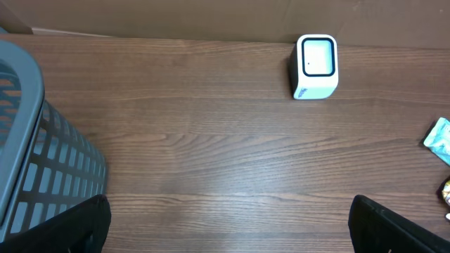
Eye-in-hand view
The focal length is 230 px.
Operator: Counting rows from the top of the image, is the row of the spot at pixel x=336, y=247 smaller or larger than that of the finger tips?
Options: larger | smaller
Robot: larger
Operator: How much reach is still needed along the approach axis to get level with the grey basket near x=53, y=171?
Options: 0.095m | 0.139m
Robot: 0.139m
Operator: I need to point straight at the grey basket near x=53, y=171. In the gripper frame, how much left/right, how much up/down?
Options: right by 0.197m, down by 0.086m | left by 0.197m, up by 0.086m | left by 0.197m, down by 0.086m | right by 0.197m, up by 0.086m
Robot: left by 0.197m, down by 0.086m
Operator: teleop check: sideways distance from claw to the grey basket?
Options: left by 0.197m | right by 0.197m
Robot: left by 0.197m
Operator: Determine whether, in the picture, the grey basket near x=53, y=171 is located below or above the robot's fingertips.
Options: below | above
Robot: above
